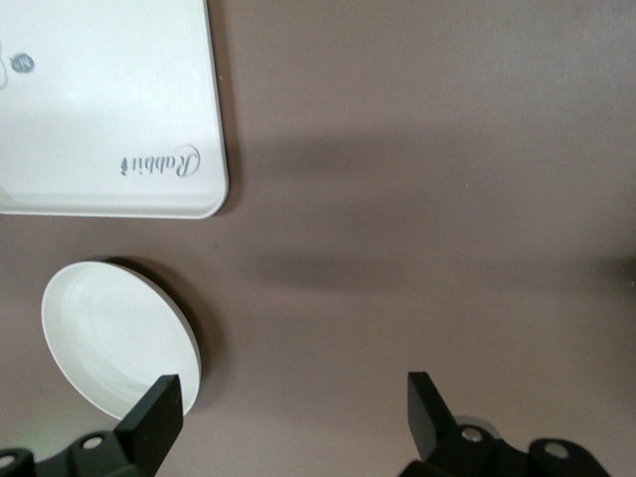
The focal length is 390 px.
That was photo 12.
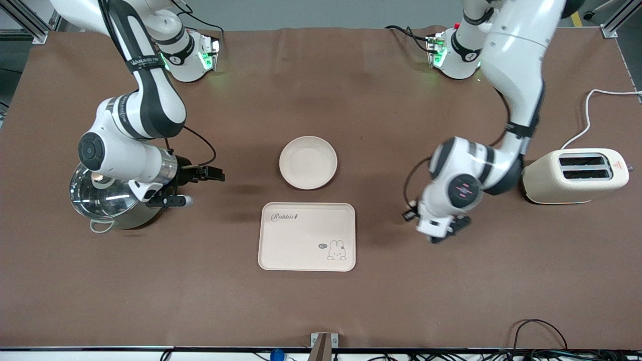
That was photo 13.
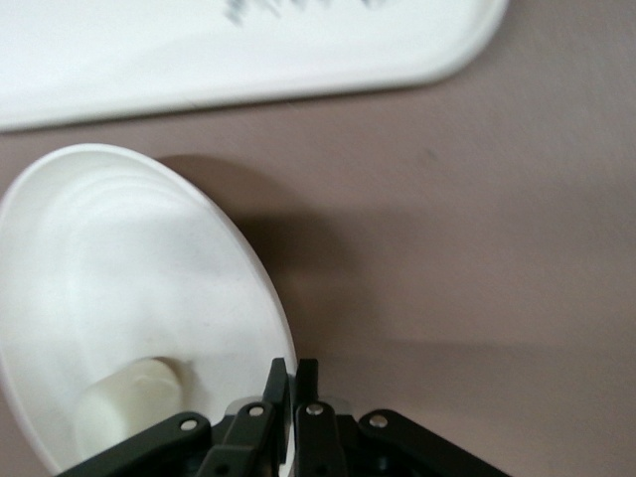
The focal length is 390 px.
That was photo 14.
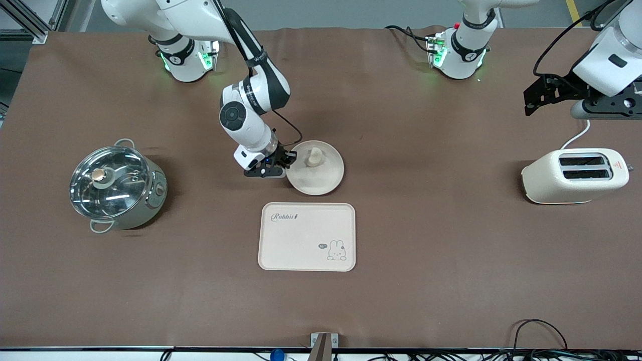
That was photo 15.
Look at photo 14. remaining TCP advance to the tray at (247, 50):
2.8 cm
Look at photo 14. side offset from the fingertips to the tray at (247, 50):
2.2 cm to the left
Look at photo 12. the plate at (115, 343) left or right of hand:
Left
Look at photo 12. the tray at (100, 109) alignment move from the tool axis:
18.3 cm to the left; 15.4 cm up
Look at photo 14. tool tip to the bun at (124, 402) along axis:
1.8 cm
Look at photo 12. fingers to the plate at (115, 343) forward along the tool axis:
25.9 cm
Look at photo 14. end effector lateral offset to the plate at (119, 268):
9.1 cm to the left
